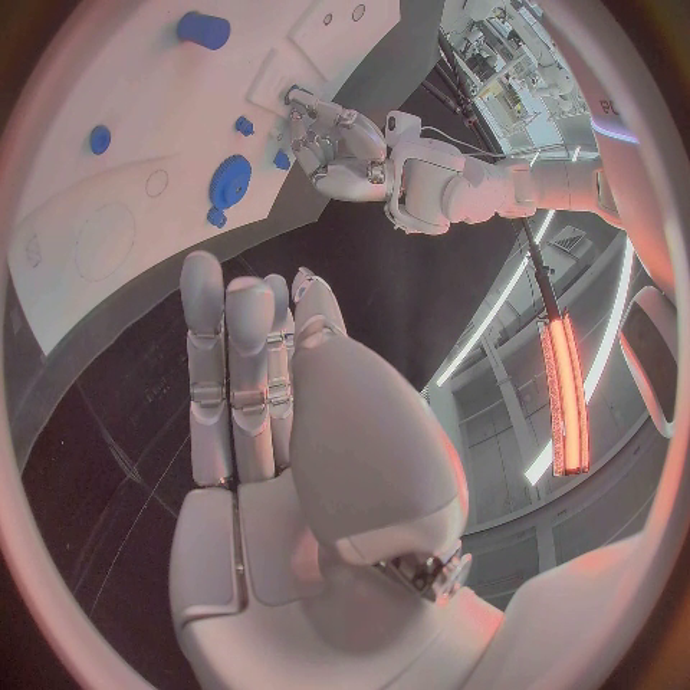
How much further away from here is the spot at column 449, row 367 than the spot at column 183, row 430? 1765 mm
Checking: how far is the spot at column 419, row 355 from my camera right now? 1194 mm
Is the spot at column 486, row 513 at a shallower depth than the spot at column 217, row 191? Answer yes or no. no
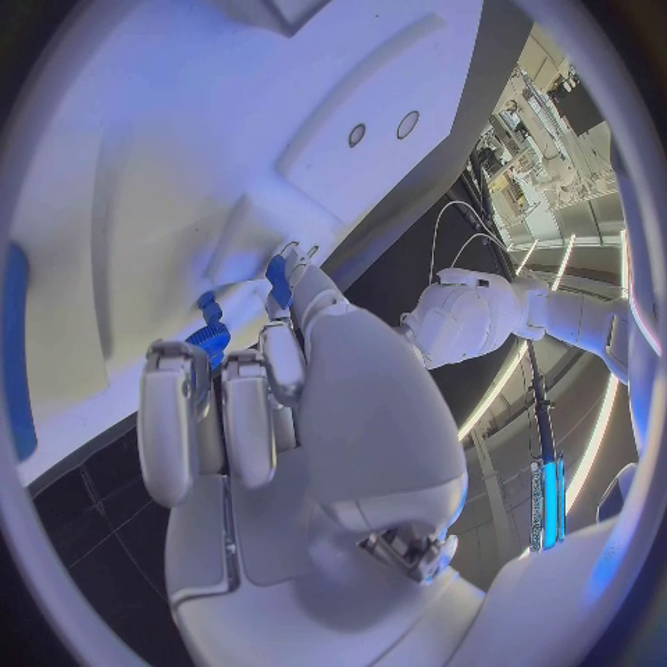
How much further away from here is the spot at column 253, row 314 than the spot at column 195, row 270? 126 mm
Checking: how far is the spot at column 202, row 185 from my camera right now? 57 mm
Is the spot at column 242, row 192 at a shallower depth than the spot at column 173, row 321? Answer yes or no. yes
